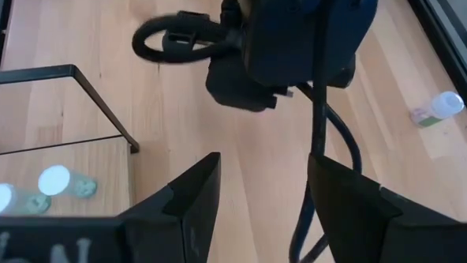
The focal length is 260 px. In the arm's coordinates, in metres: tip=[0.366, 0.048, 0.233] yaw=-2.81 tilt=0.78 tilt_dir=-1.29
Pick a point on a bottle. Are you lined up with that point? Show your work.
Bottle: pixel (446, 105)
Going straight down, the gripper lands at: (238, 212)
Gap right in the image ≈ 0.283 m
Gap up in the image ≈ 0.135 m
Image right, in the arm's axes = (cos(yaw), sin(yaw)) = (cos(-2.81), sin(-2.81)) = (-0.946, -0.326)
Image up, in the arm's axes = (-sin(yaw), cos(yaw)) = (0.326, -0.946)
Move = gap right × image right + gap up × image up = 0.283 × (-0.946, -0.326) + 0.135 × (0.326, -0.946) = (-0.224, -0.220) m
Target = tip + move = (0.366, 0.048) + (-0.224, -0.220) = (0.142, -0.172) m
Length of the move = √((-0.224)² + (-0.220)²) = 0.314 m
Lined up (within 0.02 m)? 0.314 ≥ 0.02, so no
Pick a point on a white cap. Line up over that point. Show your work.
White cap: pixel (54, 177)
Going straight down, the gripper lands at: (238, 212)
Gap right in the image ≈ -0.171 m
Gap up in the image ≈ 0.019 m
Image right, in the arm's axes = (cos(yaw), sin(yaw)) = (cos(-2.81), sin(-2.81)) = (-0.946, -0.326)
Image up, in the arm's axes = (-sin(yaw), cos(yaw)) = (0.326, -0.946)
Move = gap right × image right + gap up × image up = -0.171 × (-0.946, -0.326) + 0.019 × (0.326, -0.946) = (0.168, 0.038) m
Target = tip + move = (0.366, 0.048) + (0.168, 0.038) = (0.534, 0.086) m
Length of the move = √(0.168² + 0.038²) = 0.172 m
Already lined up (within 0.02 m)? 0.172 ≥ 0.02, so no
